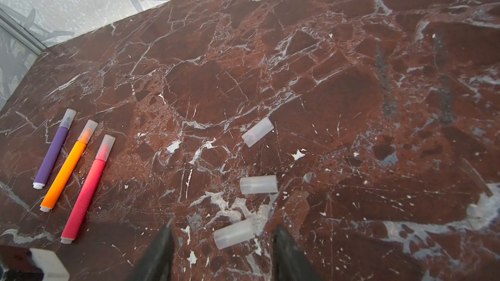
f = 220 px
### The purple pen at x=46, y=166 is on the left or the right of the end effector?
Aligning the TCP with the purple pen at x=46, y=166 requires a shift to the left.

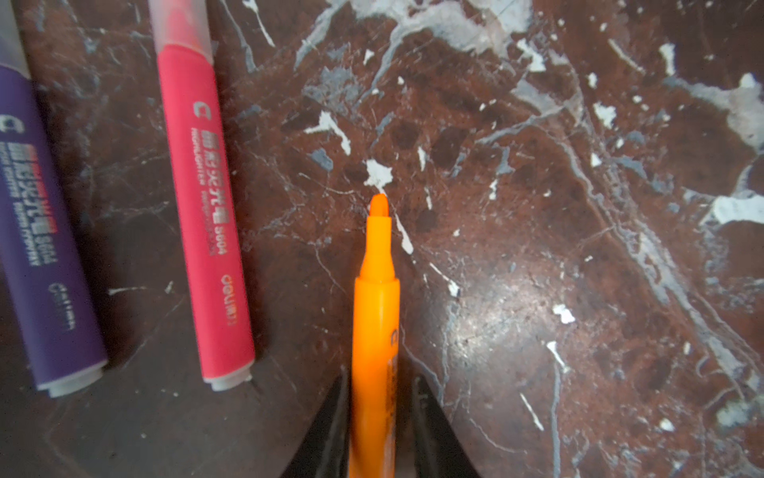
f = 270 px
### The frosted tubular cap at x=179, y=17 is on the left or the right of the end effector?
Aligning the TCP with the frosted tubular cap at x=179, y=17 requires a shift to the left.

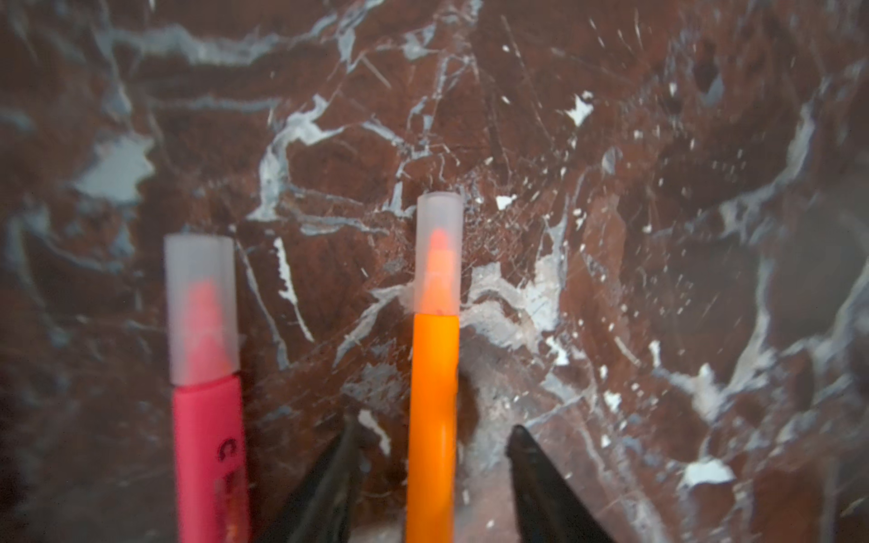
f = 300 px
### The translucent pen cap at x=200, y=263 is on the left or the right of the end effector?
Aligning the TCP with the translucent pen cap at x=200, y=263 requires a shift to the left.

